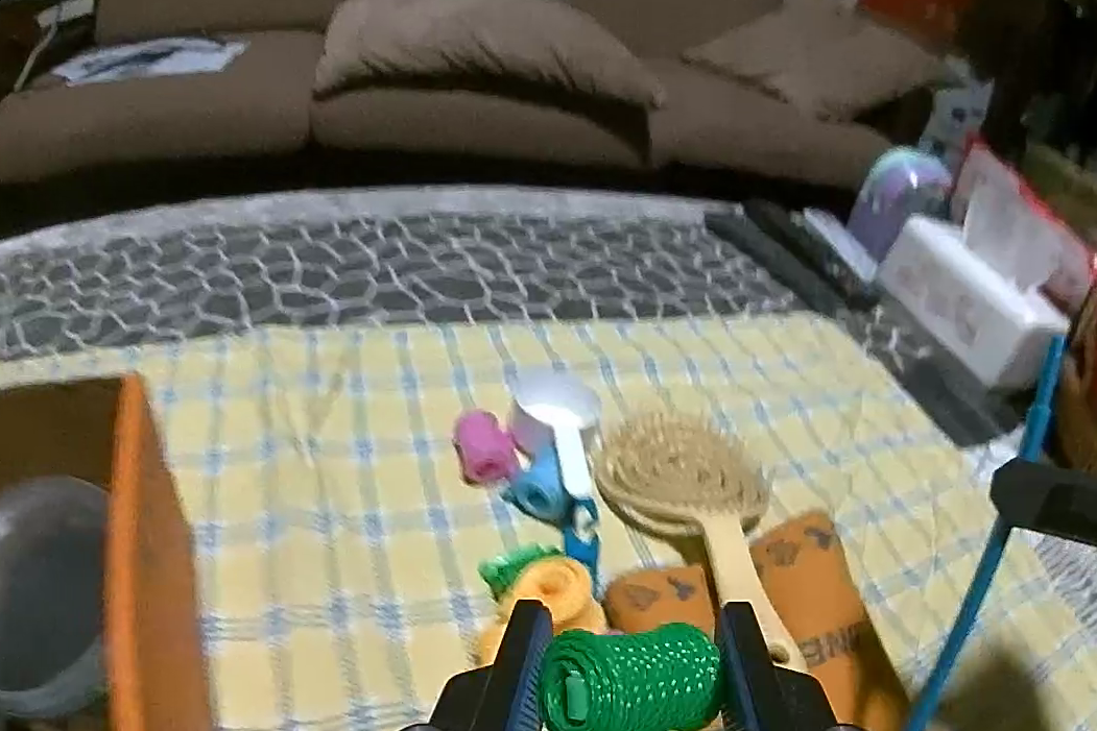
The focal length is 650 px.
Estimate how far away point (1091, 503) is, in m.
0.148
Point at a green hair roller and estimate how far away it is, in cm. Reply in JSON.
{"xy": [633, 686], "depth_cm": 10.6}
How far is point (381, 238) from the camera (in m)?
0.436
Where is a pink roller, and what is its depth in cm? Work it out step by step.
Location: (480, 452)
Edges: (475, 409), (496, 485)
Size in the image = √((496 - 475)² + (485 - 409)²) = 79 px
Real size ≈ 3.8 cm
Depth = focal length × real size / size in the image = 650 × 3.8 / 79 = 31.3 cm
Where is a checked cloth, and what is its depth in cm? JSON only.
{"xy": [344, 514], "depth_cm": 26.2}
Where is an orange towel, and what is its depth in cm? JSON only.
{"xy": [818, 607], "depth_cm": 25.0}
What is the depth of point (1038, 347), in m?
0.477
